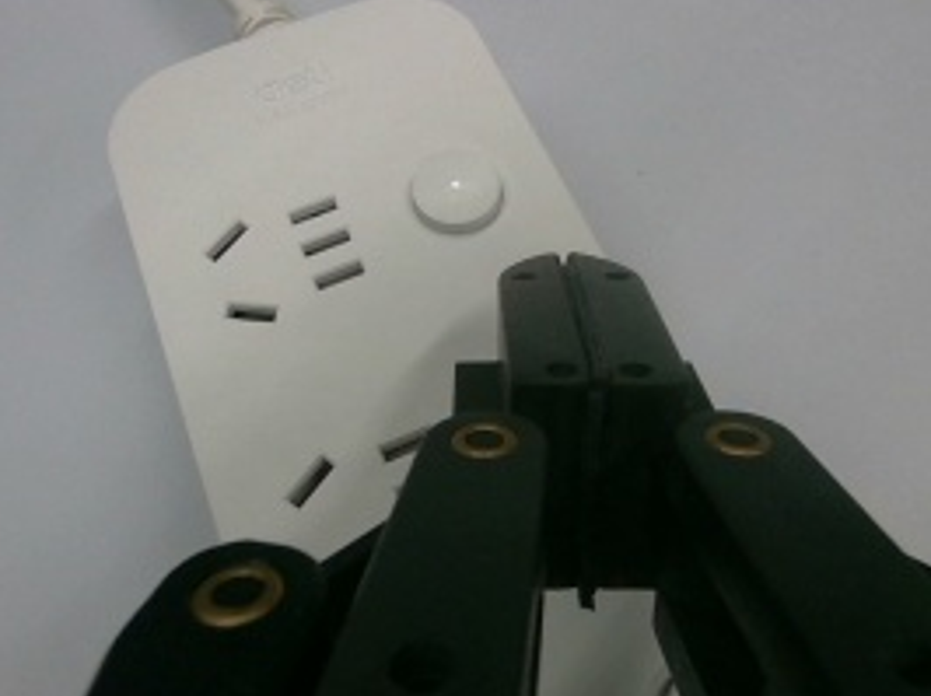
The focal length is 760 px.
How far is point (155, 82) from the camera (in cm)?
13.5
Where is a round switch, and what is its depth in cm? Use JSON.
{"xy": [456, 190], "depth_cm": 12.4}
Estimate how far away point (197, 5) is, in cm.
18.2
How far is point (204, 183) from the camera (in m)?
0.13
